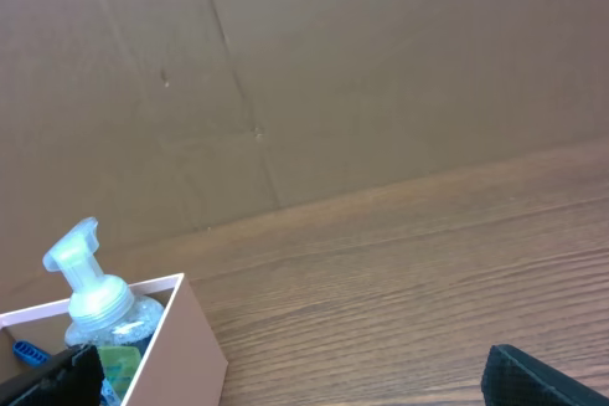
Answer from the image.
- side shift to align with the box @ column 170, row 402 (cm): 7.7 left
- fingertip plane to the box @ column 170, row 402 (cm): 11.7
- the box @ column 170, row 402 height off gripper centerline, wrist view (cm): 14.7 down
